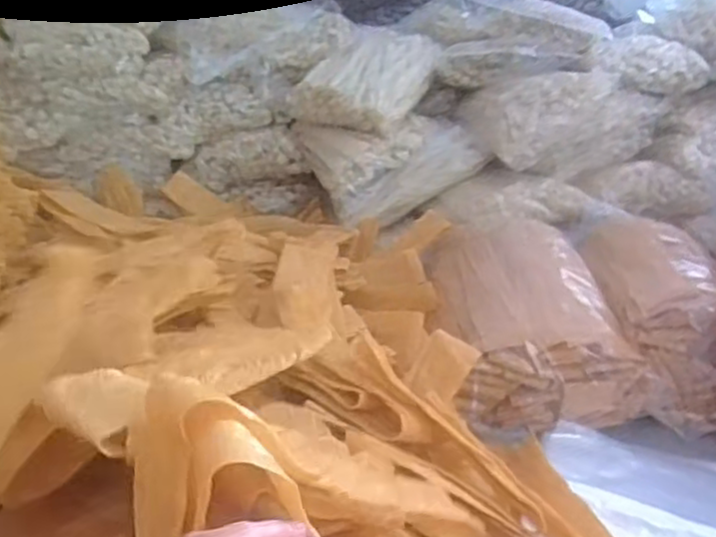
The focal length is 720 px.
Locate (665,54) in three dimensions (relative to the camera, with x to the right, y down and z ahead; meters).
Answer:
(0.704, -0.490, 1.641)

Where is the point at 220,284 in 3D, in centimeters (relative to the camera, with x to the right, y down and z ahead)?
(-19.7, 2.4, 102.4)

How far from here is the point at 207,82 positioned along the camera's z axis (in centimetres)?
169.7

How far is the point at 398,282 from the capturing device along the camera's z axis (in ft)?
4.432

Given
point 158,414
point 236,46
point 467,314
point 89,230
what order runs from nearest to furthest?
1. point 158,414
2. point 467,314
3. point 89,230
4. point 236,46

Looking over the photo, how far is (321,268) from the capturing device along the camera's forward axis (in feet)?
3.876

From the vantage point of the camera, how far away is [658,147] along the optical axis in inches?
63.76

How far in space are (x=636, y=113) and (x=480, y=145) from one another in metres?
0.361

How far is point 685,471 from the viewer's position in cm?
112.5

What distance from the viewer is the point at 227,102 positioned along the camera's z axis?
1734mm

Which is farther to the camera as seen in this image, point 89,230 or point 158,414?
point 89,230

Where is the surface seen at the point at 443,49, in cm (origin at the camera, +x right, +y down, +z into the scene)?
(21.4, -54.5, 178.3)

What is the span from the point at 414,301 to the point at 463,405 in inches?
9.59

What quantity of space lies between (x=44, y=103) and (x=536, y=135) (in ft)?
3.622

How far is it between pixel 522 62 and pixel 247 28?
0.650 metres

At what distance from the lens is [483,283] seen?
125.9 centimetres

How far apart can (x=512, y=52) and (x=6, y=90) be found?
116.6 cm

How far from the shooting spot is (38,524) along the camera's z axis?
2.175 feet

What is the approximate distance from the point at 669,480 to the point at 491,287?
1.351ft

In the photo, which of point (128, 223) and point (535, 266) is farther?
point (128, 223)

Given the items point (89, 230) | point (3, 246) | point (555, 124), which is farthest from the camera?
point (555, 124)

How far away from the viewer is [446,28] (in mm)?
1810

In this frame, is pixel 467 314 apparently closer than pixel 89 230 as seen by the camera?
Yes
